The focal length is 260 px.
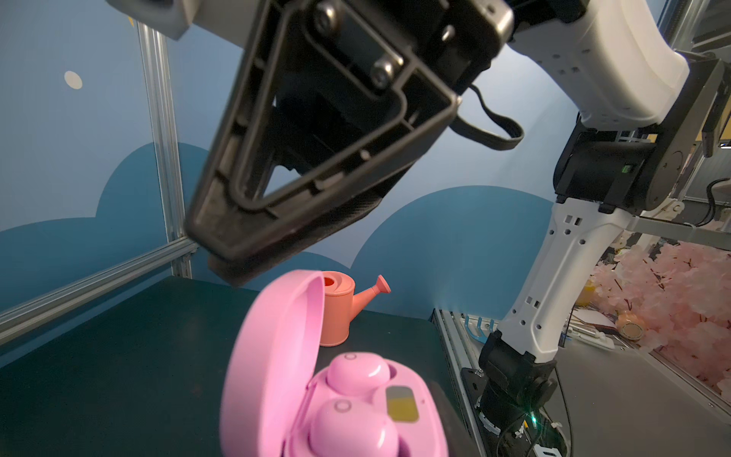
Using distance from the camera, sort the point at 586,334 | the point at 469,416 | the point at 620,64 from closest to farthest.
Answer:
the point at 620,64, the point at 469,416, the point at 586,334

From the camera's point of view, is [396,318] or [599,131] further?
[396,318]

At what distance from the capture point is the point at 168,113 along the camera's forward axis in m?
0.55

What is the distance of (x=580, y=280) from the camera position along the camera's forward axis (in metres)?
0.31

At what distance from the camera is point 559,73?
0.683ft

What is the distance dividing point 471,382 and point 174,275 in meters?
0.71

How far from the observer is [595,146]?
0.28m

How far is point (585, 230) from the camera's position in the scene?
0.29 metres

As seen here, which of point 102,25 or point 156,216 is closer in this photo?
point 102,25

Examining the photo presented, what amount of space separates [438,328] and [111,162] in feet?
2.45

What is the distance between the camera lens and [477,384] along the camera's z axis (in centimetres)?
45.4

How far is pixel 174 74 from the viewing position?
0.54m

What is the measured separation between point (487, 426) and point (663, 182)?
35.5cm

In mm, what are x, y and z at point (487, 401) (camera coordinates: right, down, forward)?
(192, 215, 384)

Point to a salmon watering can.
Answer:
(335, 309)

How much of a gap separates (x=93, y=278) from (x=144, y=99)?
0.34 meters

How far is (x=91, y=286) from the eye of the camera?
0.45m

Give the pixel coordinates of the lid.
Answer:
(276,355)

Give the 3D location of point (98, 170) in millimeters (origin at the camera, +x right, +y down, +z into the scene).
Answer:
(-474, -133, 463)
